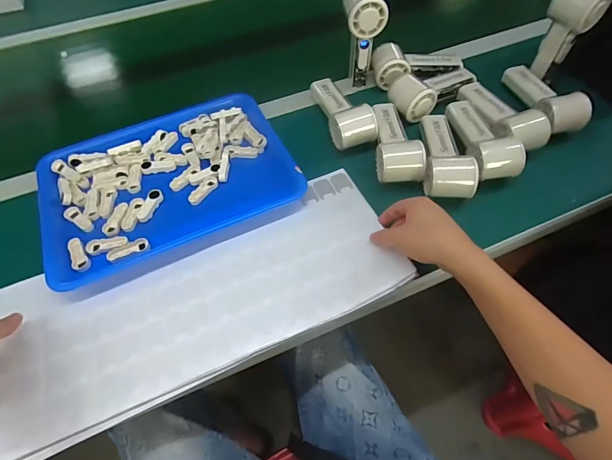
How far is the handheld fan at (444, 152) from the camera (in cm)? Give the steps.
Edges: (443, 115), (443, 197)
Real size ≈ 11.6 cm
Apparent size = 197 - 115 = 82 px
Focal length ≈ 370 px
Distance = focal length * real size / apparent size = 370 * 11.6 / 82 = 52.3 cm
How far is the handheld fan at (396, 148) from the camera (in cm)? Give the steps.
Edges: (391, 103), (396, 182)
Real size ≈ 11.6 cm
Apparent size = sqrt((396 - 391)^2 + (182 - 103)^2) = 79 px
Distance = focal length * real size / apparent size = 370 * 11.6 / 79 = 54.3 cm
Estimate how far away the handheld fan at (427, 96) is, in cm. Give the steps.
Edges: (400, 114), (465, 68)
Real size ≈ 12.9 cm
Apparent size = sqrt((465 - 400)^2 + (114 - 68)^2) = 80 px
Distance = focal length * real size / apparent size = 370 * 12.9 / 80 = 59.7 cm
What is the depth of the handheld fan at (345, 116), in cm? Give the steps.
Edges: (328, 78), (358, 145)
Real size ≈ 11.5 cm
Apparent size = sqrt((358 - 328)^2 + (145 - 78)^2) = 73 px
Distance = focal length * real size / apparent size = 370 * 11.5 / 73 = 58.3 cm
